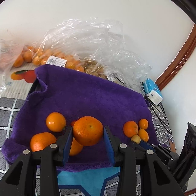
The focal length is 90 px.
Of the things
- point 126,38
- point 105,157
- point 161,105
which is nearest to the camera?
point 105,157

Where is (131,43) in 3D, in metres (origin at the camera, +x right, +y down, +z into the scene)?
(0.153, -0.240, 0.334)

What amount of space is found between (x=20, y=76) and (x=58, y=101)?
0.441ft

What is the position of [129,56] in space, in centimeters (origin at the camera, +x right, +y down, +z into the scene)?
(11.7, -15.2, 30.5)

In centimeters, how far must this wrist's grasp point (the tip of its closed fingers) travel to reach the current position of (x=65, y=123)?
4.3

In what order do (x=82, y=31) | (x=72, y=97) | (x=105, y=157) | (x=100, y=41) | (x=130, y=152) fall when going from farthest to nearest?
(x=100, y=41) > (x=82, y=31) > (x=72, y=97) > (x=105, y=157) > (x=130, y=152)

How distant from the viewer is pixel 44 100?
16.5 cm

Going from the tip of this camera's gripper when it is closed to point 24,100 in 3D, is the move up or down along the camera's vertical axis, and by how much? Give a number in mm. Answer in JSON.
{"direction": "up", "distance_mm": 43}

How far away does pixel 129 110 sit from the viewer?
10.88 inches

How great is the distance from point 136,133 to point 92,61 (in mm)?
251

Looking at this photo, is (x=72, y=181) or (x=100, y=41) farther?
(x=100, y=41)

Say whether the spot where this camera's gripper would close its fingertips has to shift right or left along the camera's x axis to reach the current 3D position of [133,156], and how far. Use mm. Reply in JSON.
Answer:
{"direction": "right", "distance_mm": 43}

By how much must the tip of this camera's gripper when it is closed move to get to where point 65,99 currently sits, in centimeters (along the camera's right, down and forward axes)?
(-5.7, -4.2, 6.6)

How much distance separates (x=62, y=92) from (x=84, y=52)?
16.6cm

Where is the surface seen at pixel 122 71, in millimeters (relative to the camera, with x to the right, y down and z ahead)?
(99, -106, 348)

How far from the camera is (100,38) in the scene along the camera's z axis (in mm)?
271

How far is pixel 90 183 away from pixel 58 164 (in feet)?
0.371

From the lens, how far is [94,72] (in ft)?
0.902

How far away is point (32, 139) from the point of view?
9.0cm

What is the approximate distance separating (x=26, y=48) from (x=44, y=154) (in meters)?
0.303

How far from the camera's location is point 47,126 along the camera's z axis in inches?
4.99

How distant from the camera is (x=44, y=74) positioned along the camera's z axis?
17.2 centimetres

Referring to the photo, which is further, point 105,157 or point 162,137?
point 162,137

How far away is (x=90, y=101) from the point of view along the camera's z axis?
223mm

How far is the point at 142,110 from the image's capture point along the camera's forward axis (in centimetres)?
28.3

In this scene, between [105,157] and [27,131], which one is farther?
[105,157]

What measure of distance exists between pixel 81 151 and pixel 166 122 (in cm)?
48.3
